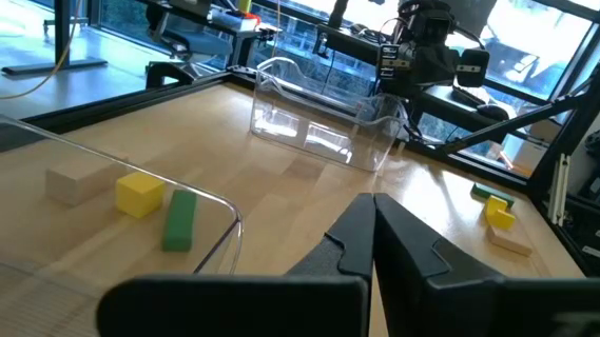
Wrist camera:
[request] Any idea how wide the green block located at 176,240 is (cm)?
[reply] I'd put it at 2.5 cm.
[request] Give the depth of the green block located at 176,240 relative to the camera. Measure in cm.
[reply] Its depth is about 30.6 cm.
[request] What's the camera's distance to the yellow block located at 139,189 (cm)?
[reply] Estimated at 32.9 cm.
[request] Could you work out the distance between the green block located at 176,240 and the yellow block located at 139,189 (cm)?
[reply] I'd say 6.8 cm.
